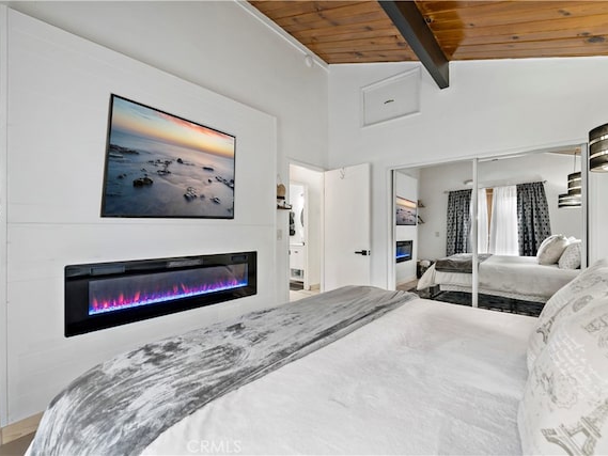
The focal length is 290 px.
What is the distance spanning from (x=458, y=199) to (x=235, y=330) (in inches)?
116

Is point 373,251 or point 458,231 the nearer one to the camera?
point 458,231

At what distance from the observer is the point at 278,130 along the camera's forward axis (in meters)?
3.62

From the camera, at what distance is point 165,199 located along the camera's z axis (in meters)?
2.42

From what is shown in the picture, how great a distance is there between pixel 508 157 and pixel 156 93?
133 inches

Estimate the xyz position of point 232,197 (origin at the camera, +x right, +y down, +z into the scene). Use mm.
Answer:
(-723, -312, 2960)

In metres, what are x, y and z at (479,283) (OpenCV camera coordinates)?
(1.90, 0.60, 3.21)

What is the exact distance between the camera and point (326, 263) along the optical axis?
4.38 metres

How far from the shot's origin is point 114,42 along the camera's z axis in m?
2.23

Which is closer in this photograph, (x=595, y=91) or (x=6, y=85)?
(x=6, y=85)

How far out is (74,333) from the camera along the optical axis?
1.95m

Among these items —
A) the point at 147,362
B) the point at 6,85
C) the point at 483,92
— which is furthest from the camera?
the point at 483,92

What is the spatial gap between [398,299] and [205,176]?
1.96 metres

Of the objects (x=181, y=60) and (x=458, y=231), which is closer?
(x=181, y=60)

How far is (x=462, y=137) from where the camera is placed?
3.28 metres

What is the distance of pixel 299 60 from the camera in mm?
3910

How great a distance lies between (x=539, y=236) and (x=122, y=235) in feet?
12.2

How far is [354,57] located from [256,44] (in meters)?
1.36

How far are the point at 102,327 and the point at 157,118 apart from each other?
1.64m

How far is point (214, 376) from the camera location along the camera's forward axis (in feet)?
3.40

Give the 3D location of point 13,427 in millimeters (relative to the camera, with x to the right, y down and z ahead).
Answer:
(-1702, 1169, 1711)

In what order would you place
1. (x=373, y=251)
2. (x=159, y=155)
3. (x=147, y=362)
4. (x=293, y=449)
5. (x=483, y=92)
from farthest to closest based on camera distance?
(x=373, y=251) → (x=483, y=92) → (x=159, y=155) → (x=147, y=362) → (x=293, y=449)

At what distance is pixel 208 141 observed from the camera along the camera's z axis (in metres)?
2.73
